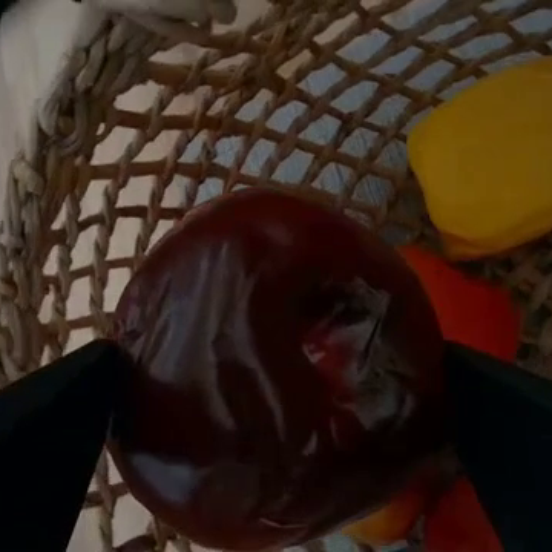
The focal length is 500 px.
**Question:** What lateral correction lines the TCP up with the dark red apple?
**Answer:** Left 0.004 m

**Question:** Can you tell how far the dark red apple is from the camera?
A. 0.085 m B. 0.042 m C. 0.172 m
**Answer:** A

